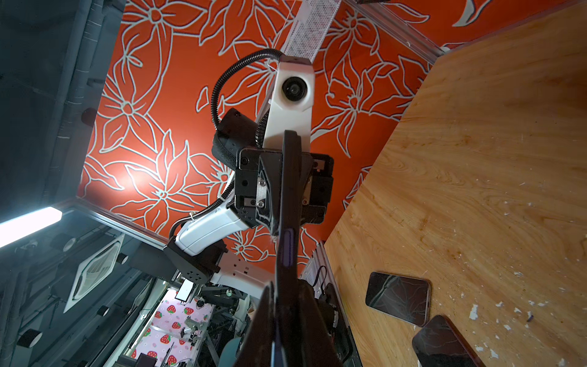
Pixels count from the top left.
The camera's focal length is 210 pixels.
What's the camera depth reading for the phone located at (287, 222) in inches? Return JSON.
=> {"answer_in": 3.8}
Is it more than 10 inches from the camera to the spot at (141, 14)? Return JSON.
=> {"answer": true}
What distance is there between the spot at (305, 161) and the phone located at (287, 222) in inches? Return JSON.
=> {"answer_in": 3.7}
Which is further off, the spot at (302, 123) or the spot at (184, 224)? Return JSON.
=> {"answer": "spot at (184, 224)"}
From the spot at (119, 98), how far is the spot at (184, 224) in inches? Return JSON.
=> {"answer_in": 23.0}
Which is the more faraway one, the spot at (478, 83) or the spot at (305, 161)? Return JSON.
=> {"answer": "spot at (478, 83)"}
